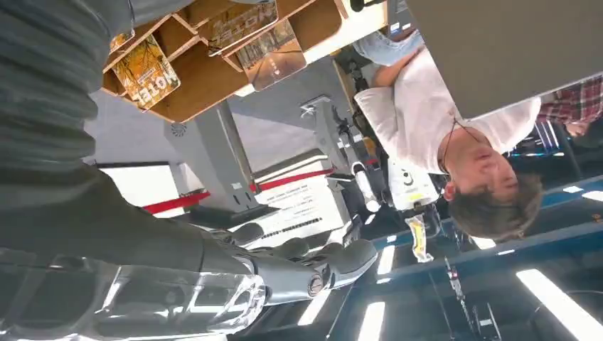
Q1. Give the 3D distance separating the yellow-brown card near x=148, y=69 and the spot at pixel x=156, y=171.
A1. About 355.3 centimetres.

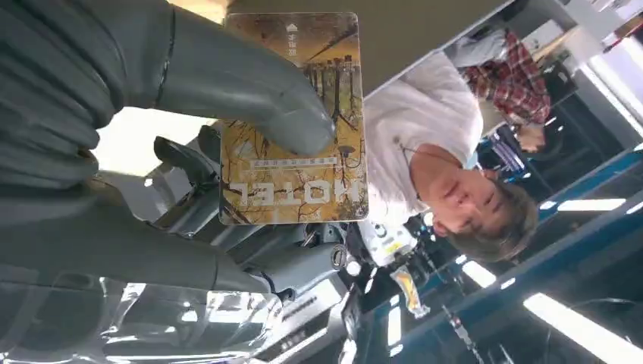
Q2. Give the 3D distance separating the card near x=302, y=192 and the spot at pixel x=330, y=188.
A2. About 1.0 centimetres.

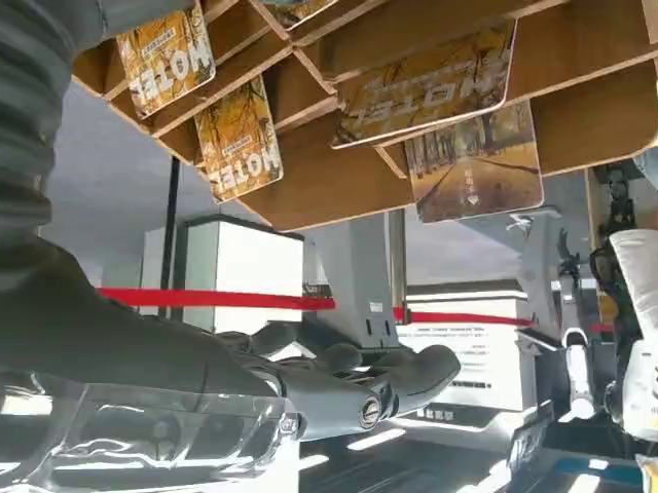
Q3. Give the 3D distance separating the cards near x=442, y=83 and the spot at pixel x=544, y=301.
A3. About 319.5 centimetres.

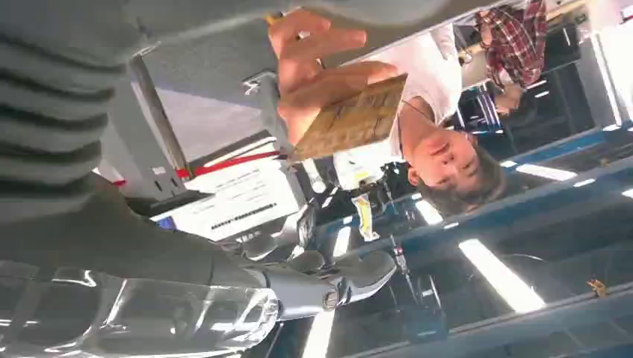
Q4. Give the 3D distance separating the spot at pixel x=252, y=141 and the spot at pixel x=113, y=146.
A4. About 435.4 centimetres.

